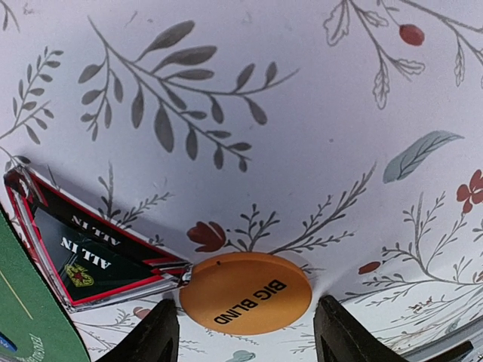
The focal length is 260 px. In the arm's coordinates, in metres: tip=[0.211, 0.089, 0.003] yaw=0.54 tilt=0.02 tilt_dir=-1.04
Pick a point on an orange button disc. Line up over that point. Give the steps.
Orange button disc: pixel (238, 293)
Where the gripper would land: (246, 310)
Error right in the picture ≈ -0.002 m
Error up in the picture ≈ 0.016 m
Picture right, in the arm's axes = (cos(yaw), sin(yaw)) = (cos(0.54), sin(0.54)) = (0.858, 0.514)
Picture up, in the arm's axes = (-sin(yaw), cos(yaw)) = (-0.514, 0.858)
Move = error right × picture right + error up × picture up = -0.002 × (0.858, 0.514) + 0.016 × (-0.514, 0.858) = (-0.010, 0.013) m
Goal = tip + move = (0.211, 0.089) + (-0.010, 0.013) = (0.201, 0.102) m
Distance to move = √((-0.010)² + 0.013²) = 0.016 m
Lined up already (within 0.02 m)? 0.016 < 0.02, so yes
